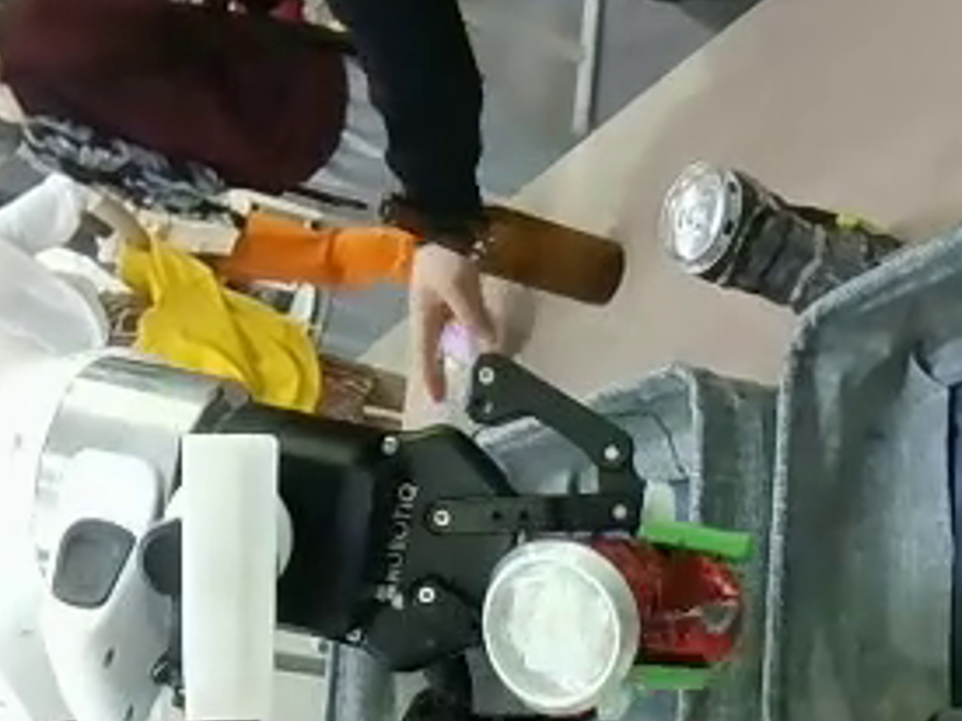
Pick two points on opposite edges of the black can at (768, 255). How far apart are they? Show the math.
Physical span ≈ 4.8 cm
Edges: (753, 292), (789, 205)
Span in the image = √((789 − 753)² + (292 − 205)²) = 94 px
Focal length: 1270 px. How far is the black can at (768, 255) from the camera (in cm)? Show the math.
Distance = focal length × physical span / span in the image = 1270 × 4.8 / 94 = 64.9 cm
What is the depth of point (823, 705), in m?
0.568
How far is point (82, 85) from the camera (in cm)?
204.3
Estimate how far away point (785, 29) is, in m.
0.795
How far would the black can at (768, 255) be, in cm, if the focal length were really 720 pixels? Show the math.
Distance = focal length × physical span / span in the image = 720 × 4.8 / 94 = 36.8 cm
